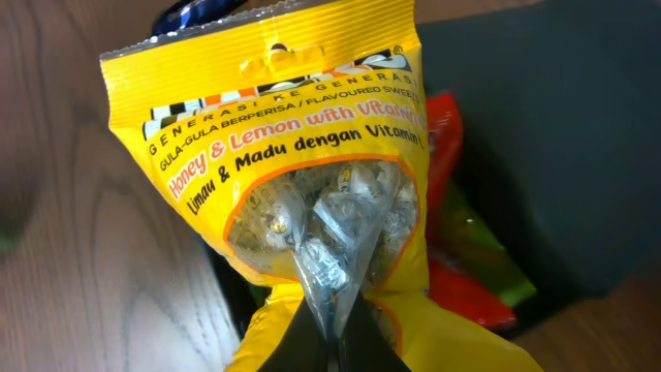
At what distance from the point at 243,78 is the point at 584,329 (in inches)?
11.11

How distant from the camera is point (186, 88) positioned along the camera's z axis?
0.354 ft

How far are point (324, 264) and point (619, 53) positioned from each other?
0.350 m

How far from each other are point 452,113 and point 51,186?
1.289 feet

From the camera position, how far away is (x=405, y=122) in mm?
103

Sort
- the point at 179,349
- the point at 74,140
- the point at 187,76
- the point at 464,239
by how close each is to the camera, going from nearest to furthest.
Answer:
the point at 187,76, the point at 464,239, the point at 179,349, the point at 74,140

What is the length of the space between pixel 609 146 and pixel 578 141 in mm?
32

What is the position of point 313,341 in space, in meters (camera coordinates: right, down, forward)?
(-0.003, 0.029, 0.061)

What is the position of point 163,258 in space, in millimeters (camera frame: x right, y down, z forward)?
(-148, 68, 302)

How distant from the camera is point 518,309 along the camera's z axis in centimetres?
21.2

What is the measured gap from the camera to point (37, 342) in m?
0.300

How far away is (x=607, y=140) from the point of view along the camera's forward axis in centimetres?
23.3

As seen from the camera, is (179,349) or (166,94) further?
(179,349)

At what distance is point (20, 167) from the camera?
35.8 centimetres

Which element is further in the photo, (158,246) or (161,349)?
(158,246)

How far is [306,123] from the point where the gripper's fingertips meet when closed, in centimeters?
5.3

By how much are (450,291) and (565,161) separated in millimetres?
106

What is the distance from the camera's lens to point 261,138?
96mm

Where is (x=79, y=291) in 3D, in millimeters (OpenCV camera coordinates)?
(-230, 100, 307)

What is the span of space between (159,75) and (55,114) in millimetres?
366

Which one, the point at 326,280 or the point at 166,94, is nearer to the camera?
the point at 326,280

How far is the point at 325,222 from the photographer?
0.086 meters

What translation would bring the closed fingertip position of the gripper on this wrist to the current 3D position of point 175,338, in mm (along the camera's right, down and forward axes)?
(-129, 96, 187)

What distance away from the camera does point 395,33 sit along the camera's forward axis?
11.2cm

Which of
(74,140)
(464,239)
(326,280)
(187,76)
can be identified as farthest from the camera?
(74,140)

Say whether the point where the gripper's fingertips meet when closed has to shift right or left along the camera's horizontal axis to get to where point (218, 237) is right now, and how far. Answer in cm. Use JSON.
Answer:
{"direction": "left", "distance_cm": 3.1}

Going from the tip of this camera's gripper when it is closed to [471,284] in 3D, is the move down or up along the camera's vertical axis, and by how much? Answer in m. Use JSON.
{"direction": "down", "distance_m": 0.024}
